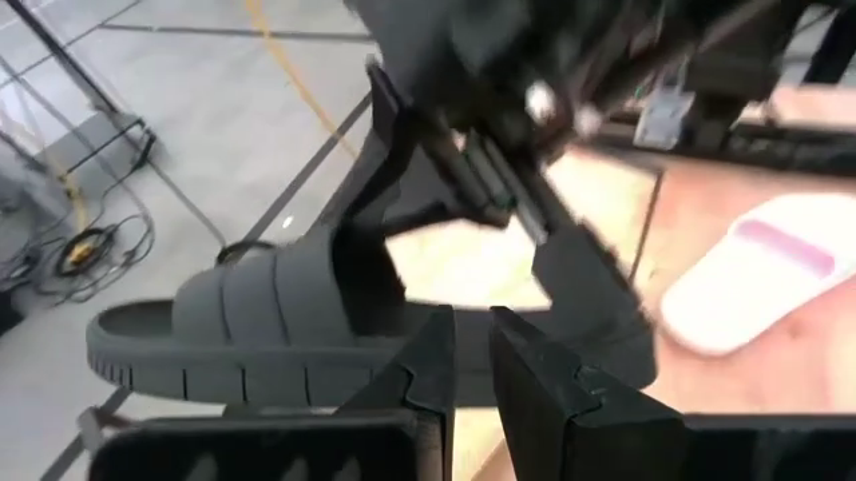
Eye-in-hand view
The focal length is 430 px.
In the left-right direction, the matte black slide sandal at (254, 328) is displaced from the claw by 3.0 inches to the left.
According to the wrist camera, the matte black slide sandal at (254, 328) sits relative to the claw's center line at 1.1 inches down.
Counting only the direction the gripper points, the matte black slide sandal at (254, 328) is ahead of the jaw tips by 1.7 inches.
